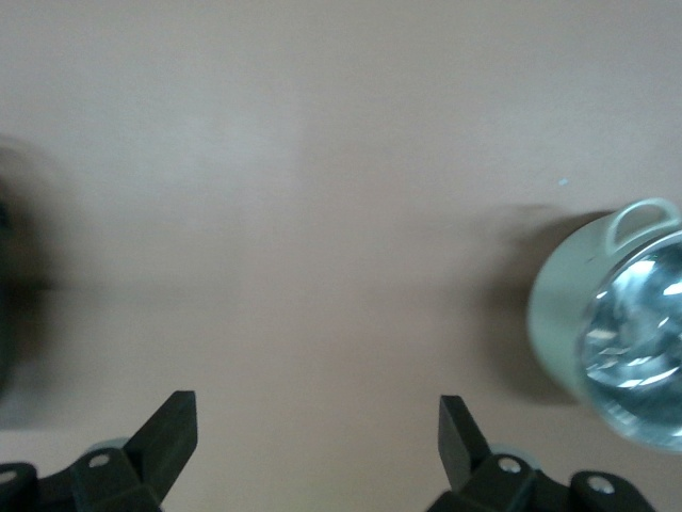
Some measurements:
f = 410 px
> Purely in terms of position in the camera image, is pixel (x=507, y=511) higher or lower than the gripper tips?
Lower
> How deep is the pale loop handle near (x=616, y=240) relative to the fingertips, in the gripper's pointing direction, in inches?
Approx. 10 in
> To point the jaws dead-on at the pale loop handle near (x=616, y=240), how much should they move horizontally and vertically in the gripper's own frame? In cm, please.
Right by 29 cm / up by 6 cm
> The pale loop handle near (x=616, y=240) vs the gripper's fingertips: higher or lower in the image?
Higher
